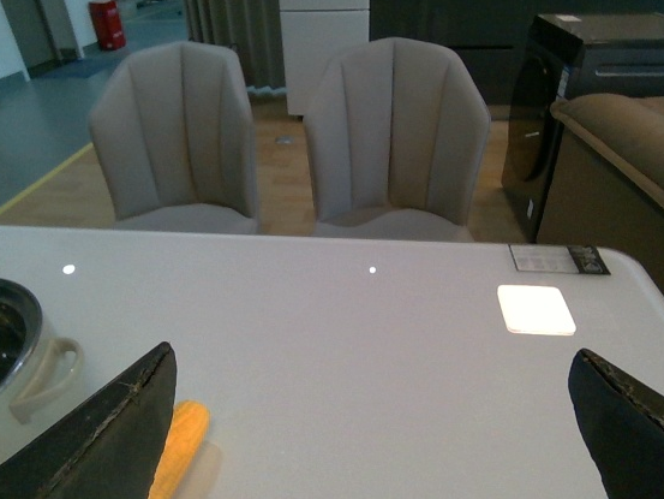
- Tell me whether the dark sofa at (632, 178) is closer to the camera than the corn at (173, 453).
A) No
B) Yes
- A)
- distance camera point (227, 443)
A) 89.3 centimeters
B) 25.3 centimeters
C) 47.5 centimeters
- C)
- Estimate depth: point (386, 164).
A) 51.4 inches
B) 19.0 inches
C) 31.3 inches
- A)
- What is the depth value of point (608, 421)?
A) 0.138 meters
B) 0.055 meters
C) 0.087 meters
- C)
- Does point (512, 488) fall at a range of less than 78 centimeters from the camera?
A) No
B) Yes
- B)
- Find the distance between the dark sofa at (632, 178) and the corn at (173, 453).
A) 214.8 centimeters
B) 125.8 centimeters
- B)
